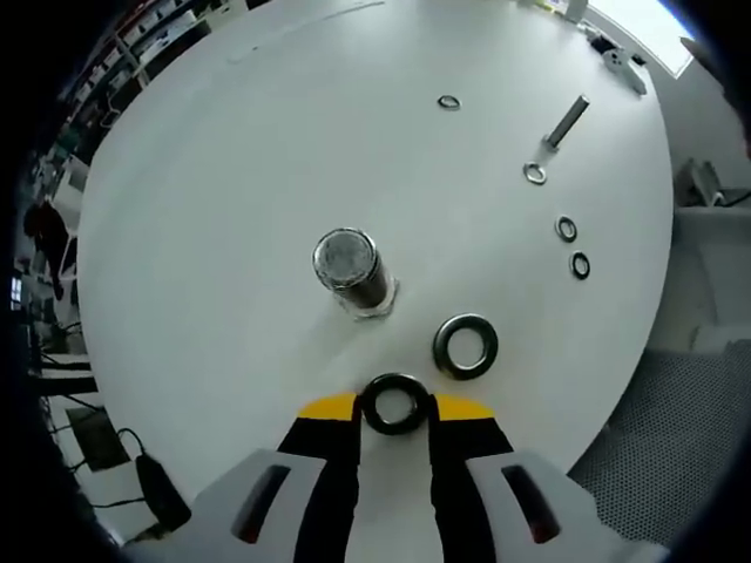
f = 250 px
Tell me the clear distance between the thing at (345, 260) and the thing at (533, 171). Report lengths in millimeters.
125 mm
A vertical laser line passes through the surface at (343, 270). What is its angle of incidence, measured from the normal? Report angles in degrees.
5 deg
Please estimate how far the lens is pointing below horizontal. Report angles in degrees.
79 deg
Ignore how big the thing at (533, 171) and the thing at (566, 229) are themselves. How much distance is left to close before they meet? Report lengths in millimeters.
28 mm
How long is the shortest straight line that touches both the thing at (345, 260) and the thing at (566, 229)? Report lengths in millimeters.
118 mm
